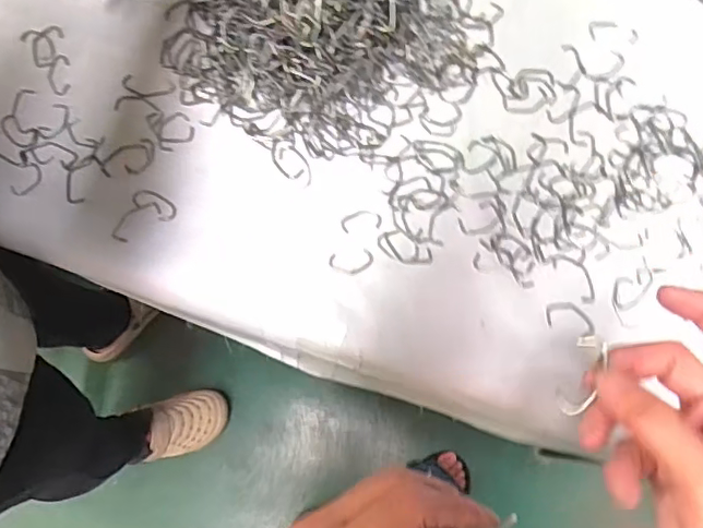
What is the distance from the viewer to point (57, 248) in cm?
45.2

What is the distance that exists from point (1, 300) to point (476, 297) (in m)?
0.364

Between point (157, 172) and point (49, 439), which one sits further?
point (49, 439)

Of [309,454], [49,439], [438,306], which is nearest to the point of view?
[438,306]

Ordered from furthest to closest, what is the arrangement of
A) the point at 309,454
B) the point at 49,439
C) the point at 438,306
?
1. the point at 309,454
2. the point at 49,439
3. the point at 438,306

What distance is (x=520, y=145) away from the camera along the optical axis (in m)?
0.488

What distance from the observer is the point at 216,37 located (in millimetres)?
503

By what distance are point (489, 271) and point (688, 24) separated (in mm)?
275

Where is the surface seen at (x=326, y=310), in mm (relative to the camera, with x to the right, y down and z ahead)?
(-18, 34, 451)

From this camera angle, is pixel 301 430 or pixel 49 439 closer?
pixel 49 439

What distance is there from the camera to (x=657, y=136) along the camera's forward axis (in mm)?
493

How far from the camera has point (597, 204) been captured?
478 millimetres

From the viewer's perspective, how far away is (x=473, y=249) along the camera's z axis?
467 millimetres

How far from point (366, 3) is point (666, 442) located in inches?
14.63

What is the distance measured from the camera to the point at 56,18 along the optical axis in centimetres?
51.6

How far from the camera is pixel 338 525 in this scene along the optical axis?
0.834ft

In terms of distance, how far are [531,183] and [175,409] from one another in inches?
33.52

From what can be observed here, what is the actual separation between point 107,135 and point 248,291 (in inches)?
6.62

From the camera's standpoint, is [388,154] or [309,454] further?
[309,454]

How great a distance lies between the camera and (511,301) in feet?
1.501

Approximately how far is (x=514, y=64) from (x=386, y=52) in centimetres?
10.5

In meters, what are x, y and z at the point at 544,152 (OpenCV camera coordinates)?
(0.151, -0.088, 0.489)

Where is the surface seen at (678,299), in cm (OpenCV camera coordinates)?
(14.5, 1.6, 27.6)
